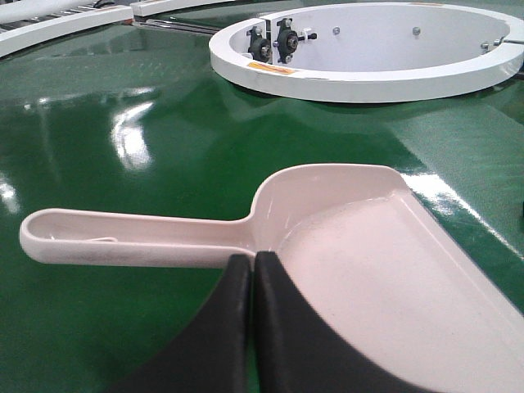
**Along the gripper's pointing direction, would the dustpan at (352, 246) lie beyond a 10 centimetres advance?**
yes

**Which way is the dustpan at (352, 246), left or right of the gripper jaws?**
right

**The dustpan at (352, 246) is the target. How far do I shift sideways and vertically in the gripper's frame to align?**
8.3 centimetres to the right / 9.3 centimetres down

